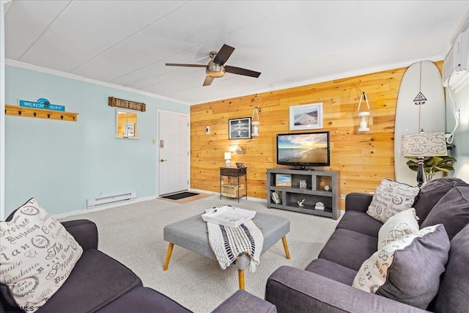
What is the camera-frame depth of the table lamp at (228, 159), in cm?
515.2
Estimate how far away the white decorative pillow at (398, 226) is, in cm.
134.6
